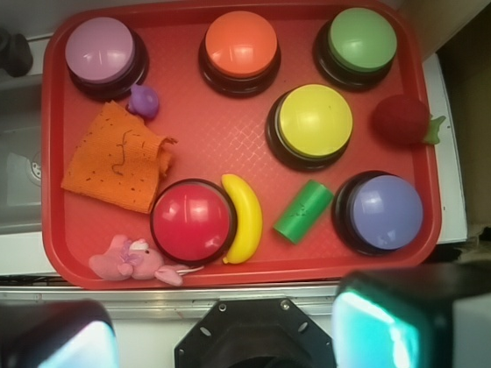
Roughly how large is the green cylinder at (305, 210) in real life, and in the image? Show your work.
True size ≈ 6.2 cm
Endpoints: (283, 237), (325, 186)
Size in pixels = sqrt((325 - 283)^2 + (237 - 186)^2) = 66 px
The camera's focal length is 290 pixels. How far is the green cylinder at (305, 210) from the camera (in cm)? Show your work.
Depth = focal length * true size / size in pixels = 290 * 6.2 / 66 = 27.2 cm
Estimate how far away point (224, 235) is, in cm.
27.0
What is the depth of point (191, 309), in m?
0.285
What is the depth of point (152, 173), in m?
0.273
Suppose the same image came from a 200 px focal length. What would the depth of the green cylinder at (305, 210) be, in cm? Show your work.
Depth = focal length * true size / size in pixels = 200 * 6.2 / 66 = 18.8 cm
